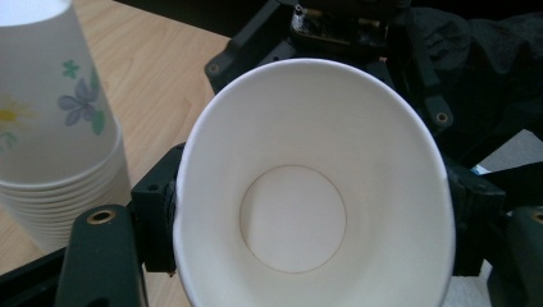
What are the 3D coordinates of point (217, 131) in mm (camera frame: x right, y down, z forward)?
(-17, -7, 85)

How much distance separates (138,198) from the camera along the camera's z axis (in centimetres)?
7.0

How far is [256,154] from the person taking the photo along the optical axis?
0.371 ft

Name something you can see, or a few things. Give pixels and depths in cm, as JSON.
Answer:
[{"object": "cup", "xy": [307, 192], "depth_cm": 13.1}]

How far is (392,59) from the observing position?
5.62 inches

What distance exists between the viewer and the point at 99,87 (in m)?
0.145

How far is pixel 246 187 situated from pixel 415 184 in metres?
0.072

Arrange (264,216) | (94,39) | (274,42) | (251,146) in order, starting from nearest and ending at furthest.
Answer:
(251,146) < (264,216) < (274,42) < (94,39)

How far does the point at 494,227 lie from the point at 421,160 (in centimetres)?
2.3

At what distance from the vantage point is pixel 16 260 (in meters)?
0.197

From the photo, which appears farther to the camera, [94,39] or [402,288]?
[94,39]

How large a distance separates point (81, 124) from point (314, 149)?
0.116 m

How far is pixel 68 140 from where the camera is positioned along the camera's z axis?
5.36 inches

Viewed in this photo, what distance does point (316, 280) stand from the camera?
0.346ft

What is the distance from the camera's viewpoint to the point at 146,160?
0.281 m

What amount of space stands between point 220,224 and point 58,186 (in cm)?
10.9

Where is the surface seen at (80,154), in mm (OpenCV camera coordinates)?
(-101, 0, 145)

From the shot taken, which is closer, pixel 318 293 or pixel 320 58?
pixel 318 293
